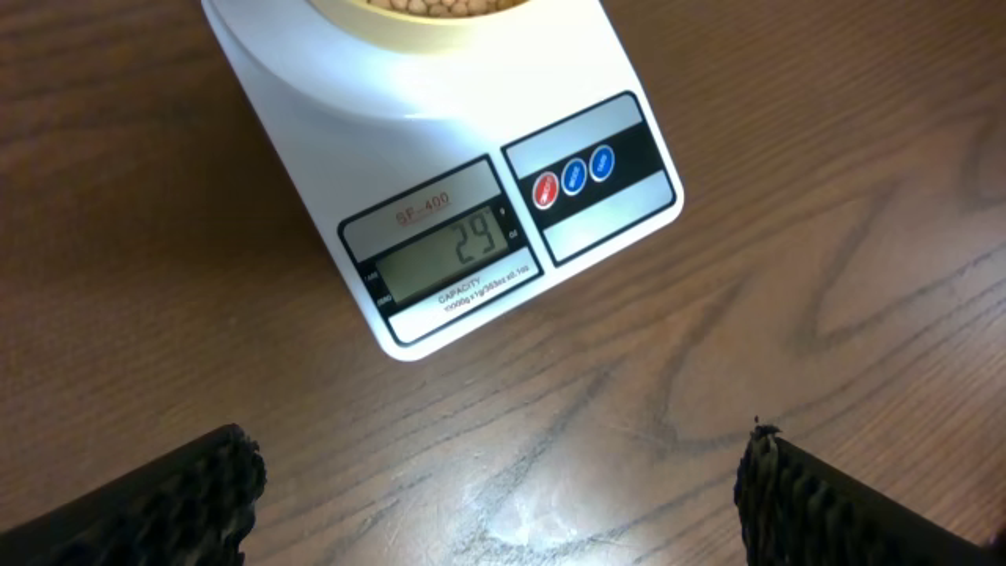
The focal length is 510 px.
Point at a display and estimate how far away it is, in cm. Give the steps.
Position in the image: (448, 252)
Opposite edges: (387, 284), (499, 227)
Size in the image = √((499 - 387)² + (284 - 227)²) = 126 px
Real size ≈ 5.1 cm
Depth = focal length · real size / size in the image = 510 · 5.1 / 126 = 20.6 cm
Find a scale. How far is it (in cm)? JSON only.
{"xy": [473, 151], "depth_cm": 20.7}
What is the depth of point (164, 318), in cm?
19.9
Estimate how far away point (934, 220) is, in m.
0.285
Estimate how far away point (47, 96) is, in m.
0.196
